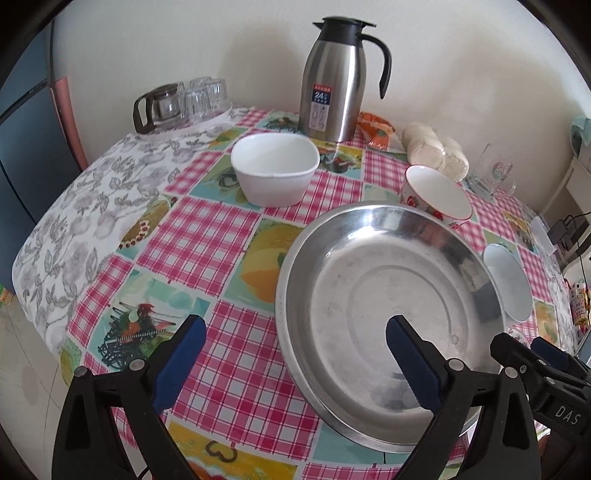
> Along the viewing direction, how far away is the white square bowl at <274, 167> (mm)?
I'd say 331 mm.
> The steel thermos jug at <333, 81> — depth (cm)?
Somewhere near 32.2 cm.
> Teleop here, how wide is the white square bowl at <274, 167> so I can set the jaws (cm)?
Maybe 9.3 cm.
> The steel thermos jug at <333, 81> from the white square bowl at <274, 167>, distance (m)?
approx 0.209 m
